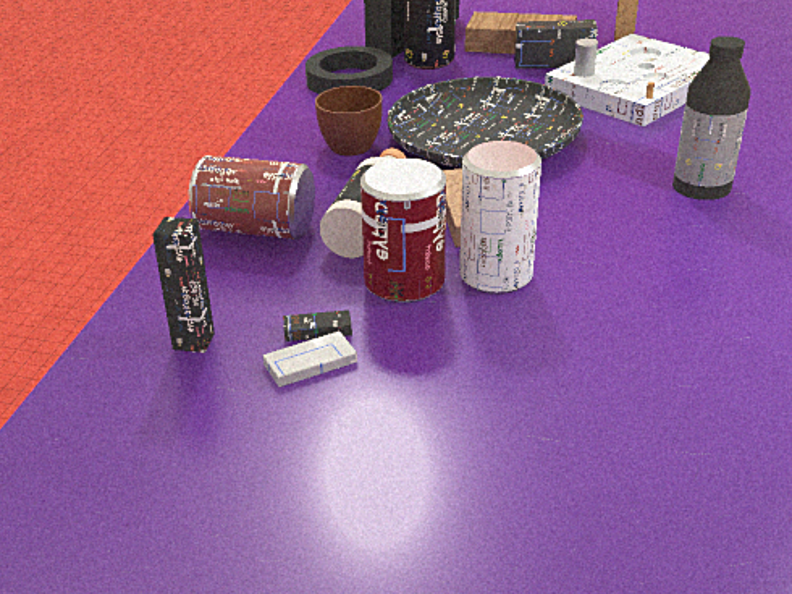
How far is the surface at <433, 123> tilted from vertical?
88°
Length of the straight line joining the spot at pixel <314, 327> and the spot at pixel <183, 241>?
0.140 metres
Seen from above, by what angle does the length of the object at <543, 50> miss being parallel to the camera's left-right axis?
2°
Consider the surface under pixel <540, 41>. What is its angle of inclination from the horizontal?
90°
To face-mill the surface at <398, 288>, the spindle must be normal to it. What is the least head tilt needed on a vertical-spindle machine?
90°
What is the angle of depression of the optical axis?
34°
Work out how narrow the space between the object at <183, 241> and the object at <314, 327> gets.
0.061 metres
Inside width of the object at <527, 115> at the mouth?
0.210 metres
